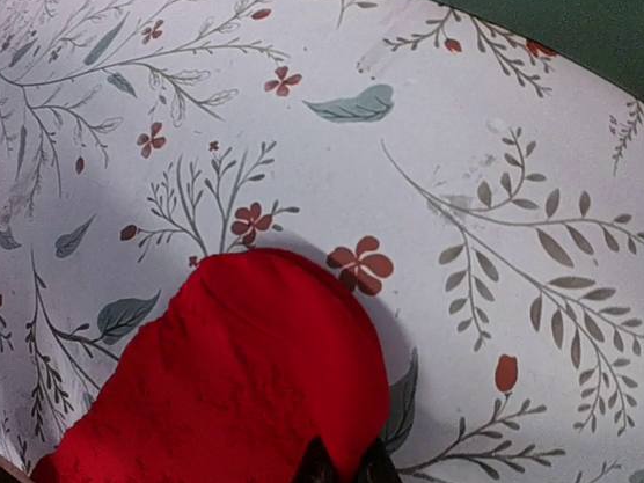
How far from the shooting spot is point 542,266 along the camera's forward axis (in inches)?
3.61

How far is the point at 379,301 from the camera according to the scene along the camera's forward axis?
10.2 cm

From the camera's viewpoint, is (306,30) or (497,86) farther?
(306,30)

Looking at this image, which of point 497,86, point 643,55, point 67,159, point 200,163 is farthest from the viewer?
point 67,159

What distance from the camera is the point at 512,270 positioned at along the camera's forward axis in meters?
0.094

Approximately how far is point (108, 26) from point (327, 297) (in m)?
0.188

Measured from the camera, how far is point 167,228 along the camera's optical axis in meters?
0.126

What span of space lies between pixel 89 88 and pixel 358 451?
188mm

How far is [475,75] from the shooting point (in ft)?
0.354

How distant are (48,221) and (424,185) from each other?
15.6cm

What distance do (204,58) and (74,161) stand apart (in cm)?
7.3

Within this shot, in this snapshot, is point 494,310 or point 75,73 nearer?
point 494,310

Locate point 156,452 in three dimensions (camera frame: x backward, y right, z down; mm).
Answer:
(-101, -51, 63)

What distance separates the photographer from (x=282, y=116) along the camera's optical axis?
0.402ft

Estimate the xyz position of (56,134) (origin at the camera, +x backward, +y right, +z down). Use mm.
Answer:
(-159, -131, -52)

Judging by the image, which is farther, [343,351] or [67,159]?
[67,159]

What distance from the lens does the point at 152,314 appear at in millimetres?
120

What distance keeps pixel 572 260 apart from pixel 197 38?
6.19 inches

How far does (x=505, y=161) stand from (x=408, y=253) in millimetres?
38

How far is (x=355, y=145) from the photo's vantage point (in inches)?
4.46

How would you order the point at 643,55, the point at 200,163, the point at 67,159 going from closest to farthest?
the point at 643,55
the point at 200,163
the point at 67,159

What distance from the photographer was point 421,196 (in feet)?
0.344

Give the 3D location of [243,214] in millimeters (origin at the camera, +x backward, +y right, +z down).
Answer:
(-118, -24, -8)
